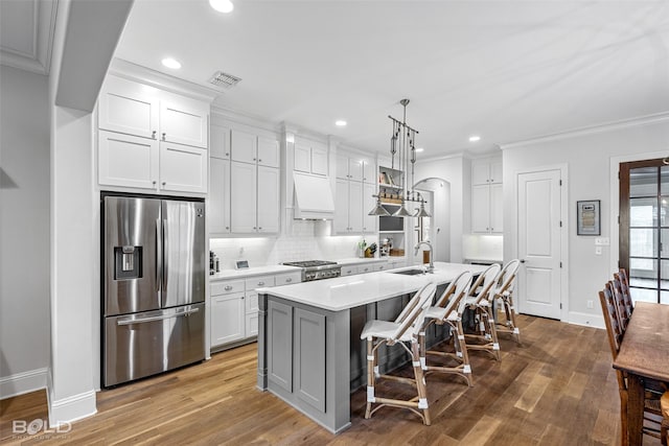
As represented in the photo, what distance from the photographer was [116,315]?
2844 mm

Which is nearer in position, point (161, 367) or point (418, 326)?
point (418, 326)

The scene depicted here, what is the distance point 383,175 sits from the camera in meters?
6.65

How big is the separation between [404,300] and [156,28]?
3153mm

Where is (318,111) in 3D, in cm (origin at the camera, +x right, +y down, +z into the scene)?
(-21, -143, 414)

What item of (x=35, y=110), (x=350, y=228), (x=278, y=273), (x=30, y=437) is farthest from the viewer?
(x=350, y=228)

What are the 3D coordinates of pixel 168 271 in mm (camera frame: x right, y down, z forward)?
(-1616, 469, 3152)

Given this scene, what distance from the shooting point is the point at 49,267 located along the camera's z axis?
2.93m

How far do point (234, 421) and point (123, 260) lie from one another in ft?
5.58

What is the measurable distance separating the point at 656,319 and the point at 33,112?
212 inches

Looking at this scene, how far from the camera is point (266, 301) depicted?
2.82 meters

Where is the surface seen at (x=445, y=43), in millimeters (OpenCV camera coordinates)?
(888, -1434, 2578)

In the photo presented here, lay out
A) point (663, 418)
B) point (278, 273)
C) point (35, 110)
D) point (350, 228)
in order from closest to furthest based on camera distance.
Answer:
point (663, 418), point (35, 110), point (278, 273), point (350, 228)

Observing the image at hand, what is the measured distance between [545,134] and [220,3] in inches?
192

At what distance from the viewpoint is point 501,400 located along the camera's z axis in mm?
2656

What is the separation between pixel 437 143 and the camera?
5668mm

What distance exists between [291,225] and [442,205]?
376 centimetres

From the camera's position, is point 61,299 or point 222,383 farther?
point 222,383

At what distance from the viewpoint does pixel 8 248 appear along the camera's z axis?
9.04ft

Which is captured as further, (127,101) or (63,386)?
(127,101)

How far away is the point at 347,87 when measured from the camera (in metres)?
3.40

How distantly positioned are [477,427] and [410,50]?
2.94m

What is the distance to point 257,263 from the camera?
4.60 metres
